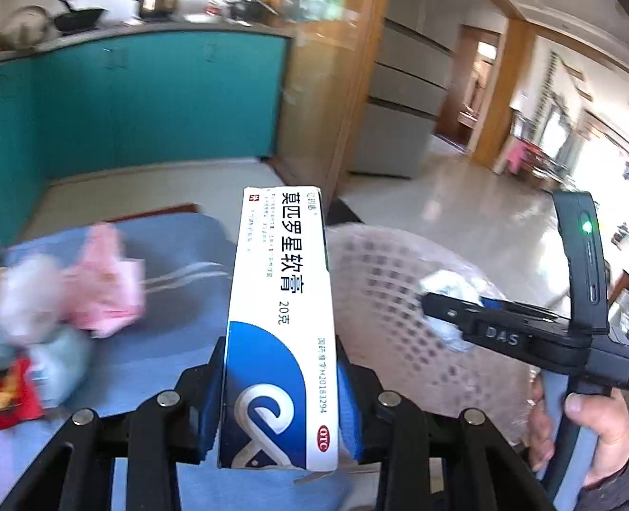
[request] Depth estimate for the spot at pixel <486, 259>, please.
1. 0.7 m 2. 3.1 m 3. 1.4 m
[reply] 3.
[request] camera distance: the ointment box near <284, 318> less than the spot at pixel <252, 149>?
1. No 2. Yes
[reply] 2.
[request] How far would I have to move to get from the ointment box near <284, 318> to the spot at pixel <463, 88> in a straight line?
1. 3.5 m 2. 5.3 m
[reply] 2.
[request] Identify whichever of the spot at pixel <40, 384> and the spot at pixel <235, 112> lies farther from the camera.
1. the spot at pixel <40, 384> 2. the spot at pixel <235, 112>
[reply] 2.
